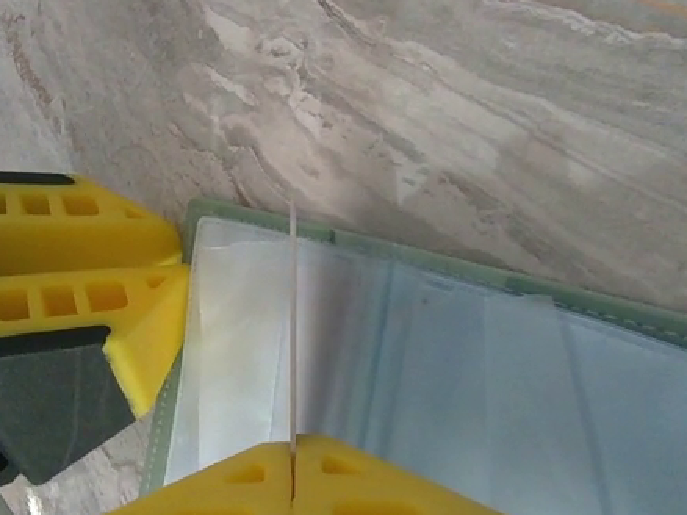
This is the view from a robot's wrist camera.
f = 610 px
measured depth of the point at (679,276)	10.5 centimetres
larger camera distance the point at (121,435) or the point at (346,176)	the point at (121,435)
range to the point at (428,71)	13.3 centimetres
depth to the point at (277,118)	16.1 centimetres
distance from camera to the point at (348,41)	14.6 centimetres
